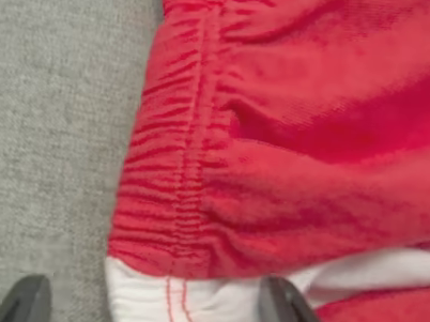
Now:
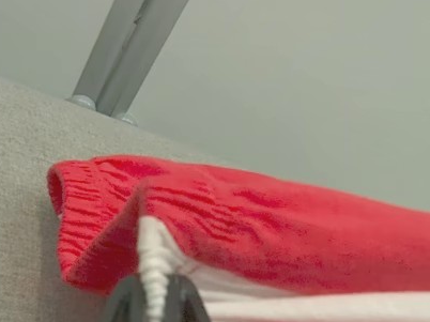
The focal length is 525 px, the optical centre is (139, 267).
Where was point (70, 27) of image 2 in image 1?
out of view
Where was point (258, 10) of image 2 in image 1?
out of view
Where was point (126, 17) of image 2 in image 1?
out of view
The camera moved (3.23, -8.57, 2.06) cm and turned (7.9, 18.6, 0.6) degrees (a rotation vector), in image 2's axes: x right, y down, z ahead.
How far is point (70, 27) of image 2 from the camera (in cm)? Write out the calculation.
In image 1: out of view, so can't triangulate
Depth by eye ~ 57.6 cm
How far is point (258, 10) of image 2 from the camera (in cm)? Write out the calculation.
In image 1: out of view, so can't triangulate
Depth by eye ~ 60.1 cm
